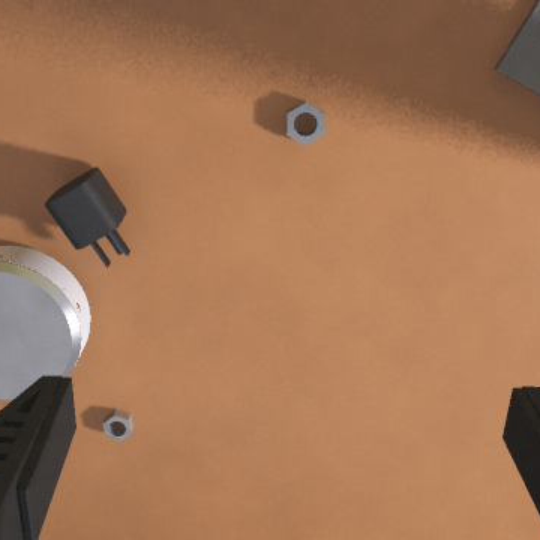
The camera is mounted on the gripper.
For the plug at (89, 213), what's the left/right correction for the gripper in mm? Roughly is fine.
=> Left 90 mm.
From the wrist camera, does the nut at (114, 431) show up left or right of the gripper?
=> Left.
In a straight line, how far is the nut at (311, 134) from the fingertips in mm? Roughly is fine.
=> 259 mm.
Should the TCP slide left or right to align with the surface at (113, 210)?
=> Left.
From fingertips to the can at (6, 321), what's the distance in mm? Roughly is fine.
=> 284 mm.
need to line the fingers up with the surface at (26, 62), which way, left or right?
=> Left.
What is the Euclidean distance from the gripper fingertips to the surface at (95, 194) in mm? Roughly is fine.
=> 251 mm.
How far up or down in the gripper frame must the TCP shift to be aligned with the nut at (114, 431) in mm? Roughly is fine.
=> Down 197 mm.
